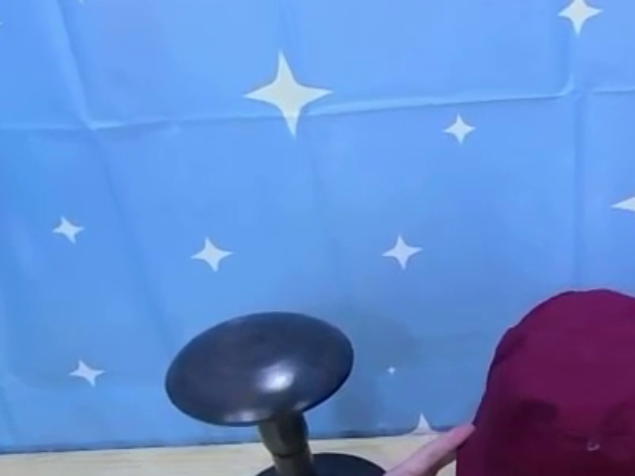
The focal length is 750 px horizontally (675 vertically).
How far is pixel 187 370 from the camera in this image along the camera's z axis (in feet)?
1.682

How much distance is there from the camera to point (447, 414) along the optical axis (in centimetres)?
70.9

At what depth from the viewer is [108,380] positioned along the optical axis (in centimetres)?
75.2

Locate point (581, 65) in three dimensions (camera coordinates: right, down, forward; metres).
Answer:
(0.196, -0.146, 0.559)

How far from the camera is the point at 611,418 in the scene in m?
0.416

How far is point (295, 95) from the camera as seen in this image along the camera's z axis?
0.589 m

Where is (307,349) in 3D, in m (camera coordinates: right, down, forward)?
(-0.007, 0.084, 0.520)

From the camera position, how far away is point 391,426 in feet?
2.348

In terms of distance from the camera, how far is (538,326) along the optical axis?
48.1 cm

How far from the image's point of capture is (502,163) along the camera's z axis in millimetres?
598

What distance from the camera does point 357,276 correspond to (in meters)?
0.661

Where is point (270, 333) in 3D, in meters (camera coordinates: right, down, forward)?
(-0.031, 0.072, 0.524)
